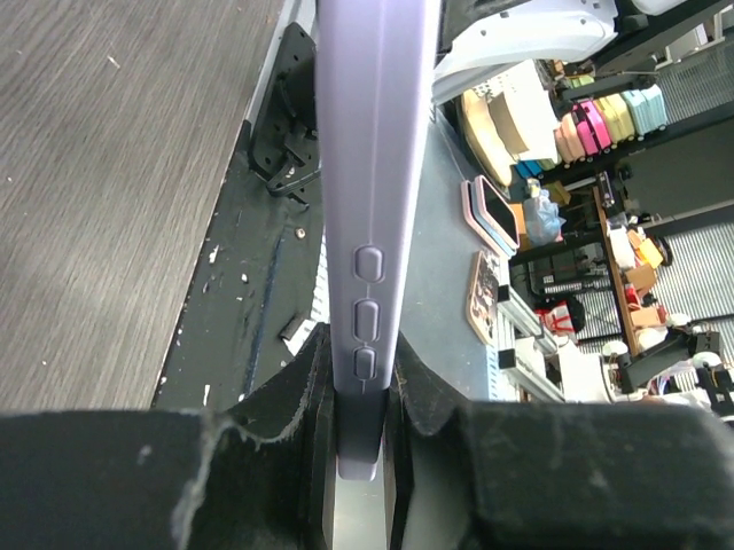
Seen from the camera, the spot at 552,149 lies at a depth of 1018 millimetres.
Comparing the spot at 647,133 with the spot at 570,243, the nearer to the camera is the spot at 570,243.
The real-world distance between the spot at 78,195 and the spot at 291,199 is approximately 174 millimetres.
